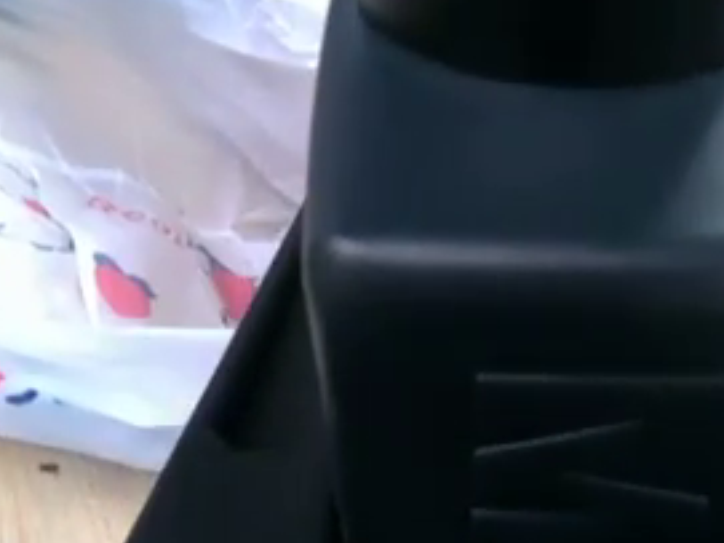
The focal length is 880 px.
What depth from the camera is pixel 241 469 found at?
0.080 metres

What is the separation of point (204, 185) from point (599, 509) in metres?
0.457

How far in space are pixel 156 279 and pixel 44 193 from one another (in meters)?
0.062

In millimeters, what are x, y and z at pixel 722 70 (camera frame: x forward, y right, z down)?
(60, 26, -14)

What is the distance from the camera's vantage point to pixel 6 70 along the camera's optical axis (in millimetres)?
448

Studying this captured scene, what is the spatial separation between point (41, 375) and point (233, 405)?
19.7cm

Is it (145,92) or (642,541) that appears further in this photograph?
(145,92)

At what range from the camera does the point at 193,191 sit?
19.39 inches

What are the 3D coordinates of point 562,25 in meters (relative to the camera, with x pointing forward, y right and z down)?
(0.057, 0.013, -0.016)

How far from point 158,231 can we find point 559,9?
1.232 ft

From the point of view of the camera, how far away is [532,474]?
6.2 cm

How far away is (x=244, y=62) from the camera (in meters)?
0.495

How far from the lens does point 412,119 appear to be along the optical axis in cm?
5.8

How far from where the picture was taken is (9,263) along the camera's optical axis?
334 millimetres

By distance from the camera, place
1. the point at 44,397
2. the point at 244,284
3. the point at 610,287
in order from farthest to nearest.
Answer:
the point at 244,284 → the point at 44,397 → the point at 610,287

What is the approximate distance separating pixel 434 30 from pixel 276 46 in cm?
42.6

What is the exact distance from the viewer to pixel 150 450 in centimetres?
28.2

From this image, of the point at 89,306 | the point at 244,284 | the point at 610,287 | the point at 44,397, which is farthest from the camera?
the point at 244,284

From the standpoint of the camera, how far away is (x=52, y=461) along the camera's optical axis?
0.919 feet

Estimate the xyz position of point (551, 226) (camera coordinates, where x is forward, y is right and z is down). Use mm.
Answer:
(52, 11, -3)

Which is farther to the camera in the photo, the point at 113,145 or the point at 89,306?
the point at 113,145

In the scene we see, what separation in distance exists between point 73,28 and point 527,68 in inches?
18.19
